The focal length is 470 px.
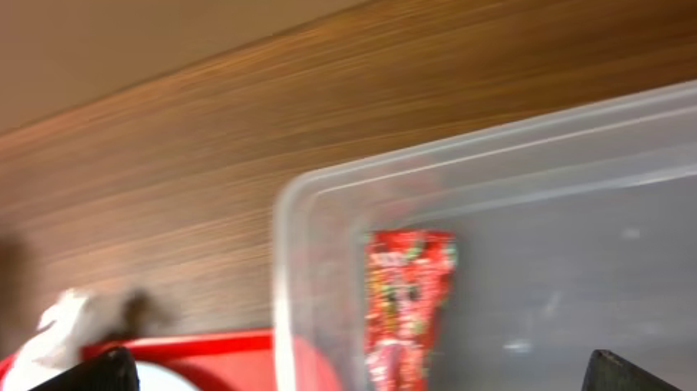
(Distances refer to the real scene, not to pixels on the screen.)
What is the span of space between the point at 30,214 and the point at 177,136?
0.156 meters

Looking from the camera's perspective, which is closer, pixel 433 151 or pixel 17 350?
pixel 433 151

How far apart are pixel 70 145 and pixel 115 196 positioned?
0.077m

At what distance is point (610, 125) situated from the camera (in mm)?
185

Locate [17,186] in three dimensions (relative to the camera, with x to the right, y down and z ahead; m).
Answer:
(-0.298, -0.008, 0.424)

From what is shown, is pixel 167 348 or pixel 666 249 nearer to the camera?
pixel 666 249

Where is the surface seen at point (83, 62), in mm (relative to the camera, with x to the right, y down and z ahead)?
(-210, -106, 374)

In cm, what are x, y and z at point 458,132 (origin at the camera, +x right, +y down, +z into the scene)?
(7.3, -4.2, 30.7)

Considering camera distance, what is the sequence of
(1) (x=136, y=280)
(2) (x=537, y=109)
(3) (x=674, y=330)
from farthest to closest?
(1) (x=136, y=280) → (2) (x=537, y=109) → (3) (x=674, y=330)

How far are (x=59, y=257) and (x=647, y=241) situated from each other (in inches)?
16.87

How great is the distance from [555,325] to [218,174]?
0.838 feet

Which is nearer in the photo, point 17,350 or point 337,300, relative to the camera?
point 337,300

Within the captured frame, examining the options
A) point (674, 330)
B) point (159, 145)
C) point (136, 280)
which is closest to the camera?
point (674, 330)

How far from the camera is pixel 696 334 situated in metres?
0.235

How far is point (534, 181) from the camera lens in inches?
10.79

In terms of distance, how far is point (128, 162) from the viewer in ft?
1.282

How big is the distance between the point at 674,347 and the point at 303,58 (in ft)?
0.996

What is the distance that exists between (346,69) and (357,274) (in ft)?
0.507

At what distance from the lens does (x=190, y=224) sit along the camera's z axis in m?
0.357

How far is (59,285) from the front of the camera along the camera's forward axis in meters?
0.382

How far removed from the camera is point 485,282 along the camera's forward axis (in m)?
0.274

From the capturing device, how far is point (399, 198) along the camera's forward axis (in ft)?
0.897

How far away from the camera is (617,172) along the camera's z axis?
0.848ft
